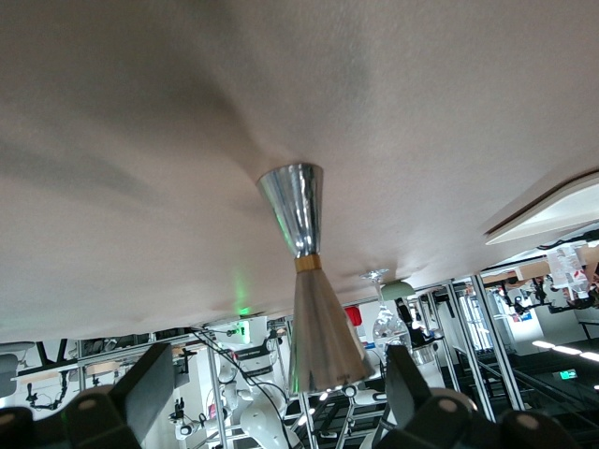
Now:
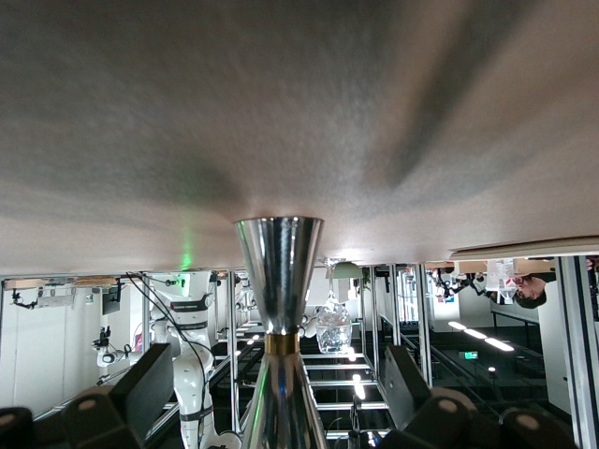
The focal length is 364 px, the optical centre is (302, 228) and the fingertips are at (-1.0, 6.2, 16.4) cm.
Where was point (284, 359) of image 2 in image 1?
[311, 276]
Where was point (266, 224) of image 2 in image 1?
[279, 174]
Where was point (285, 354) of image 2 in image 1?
[312, 272]
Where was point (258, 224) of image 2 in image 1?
[274, 175]
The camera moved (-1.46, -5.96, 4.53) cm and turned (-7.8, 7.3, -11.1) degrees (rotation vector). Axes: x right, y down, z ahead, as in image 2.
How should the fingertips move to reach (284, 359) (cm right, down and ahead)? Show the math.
In image 1: (311, 276)
Lens distortion: small
With the camera's turn undone = (311, 276) rotated by (7.8, -7.3, 11.1) degrees = (260, 223)
Parallax in y = 223 − 359 = -136 px
Pixels from centre = 223 − 228 = -5 px
Depth = (focal length × move down − pixels from centre × move ahead) ÷ parallax = (364 × (-5.96) − (-5) × 4.53) ÷ (-136) = (-2169.44 − (-22.65)) ÷ (-136) = -2146.79 ÷ (-136) = 15.8 cm
Right of the camera = (x − centre x) × depth ÷ focal length = (284 − 302) × 15.8 ÷ 364 = -0.8 cm
Down from the camera = (y − centre y) × depth ÷ focal length = (359 − 228) × 15.8 ÷ 364 = 5.7 cm
Offset = (right, down, depth) − fingertips = (-0.8, 5.7, 15.8) − (-1.0, 6.2, 16.4) = (0.2, -0.5, -0.6) cm
Between the fingers? yes
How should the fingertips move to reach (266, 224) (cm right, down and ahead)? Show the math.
In image 1: (279, 174)
Lens distortion: small
With the camera's turn undone = (279, 174) rotated by (7.8, -7.3, 11.1) degrees = (247, 113)
Parallax in y = 113 − 224 = -111 px
Pixels from centre = 113 − 228 = -115 px
Depth = (focal length × move down − pixels from centre × move ahead) ÷ parallax = (364 × (-5.96) − (-115) × 4.53) ÷ (-111) = (-2169.44 − (-520.95)) ÷ (-111) = -1648.49 ÷ (-111) = 14.9 cm
Right of the camera = (x − centre x) × depth ÷ focal length = (266 − 302) × 14.9 ÷ 364 = -1.5 cm
Down from the camera = (y − centre y) × depth ÷ focal length = (224 − 228) × 14.9 ÷ 364 = -0.2 cm
Offset = (right, down, depth) − fingertips = (-1.5, -0.2, 14.9) − (-1.0, 6.2, 16.4) = (-0.5, -6.4, -1.5) cm
Between the fingers? no
